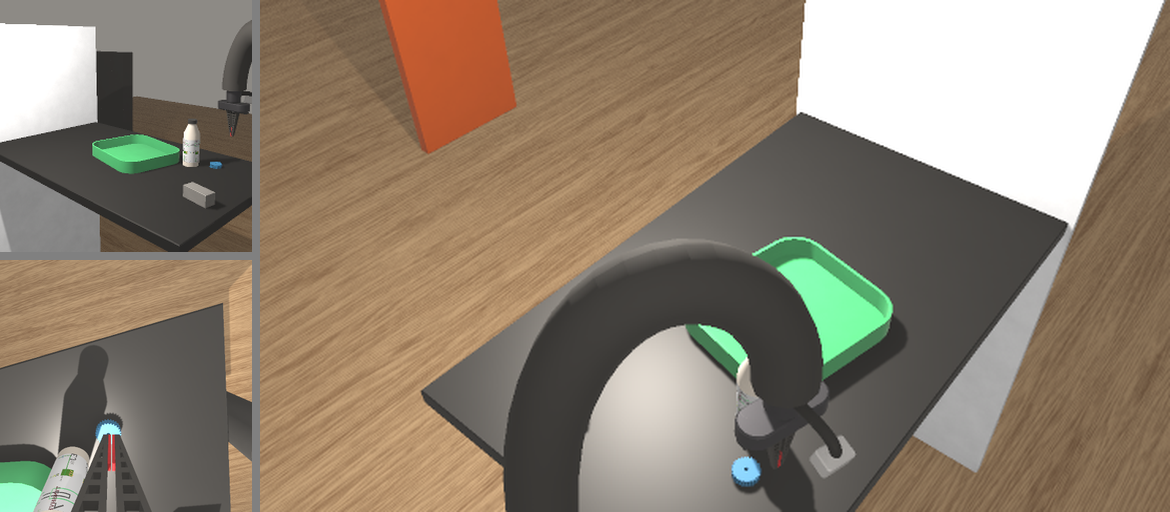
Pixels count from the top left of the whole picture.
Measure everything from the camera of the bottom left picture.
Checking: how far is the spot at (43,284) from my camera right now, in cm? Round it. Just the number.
79

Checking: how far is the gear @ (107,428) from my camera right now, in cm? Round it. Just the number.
21

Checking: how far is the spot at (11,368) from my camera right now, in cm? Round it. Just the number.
18

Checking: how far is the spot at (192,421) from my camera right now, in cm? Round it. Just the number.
24

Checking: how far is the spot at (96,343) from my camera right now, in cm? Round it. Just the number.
19

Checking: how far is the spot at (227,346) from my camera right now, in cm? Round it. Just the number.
104

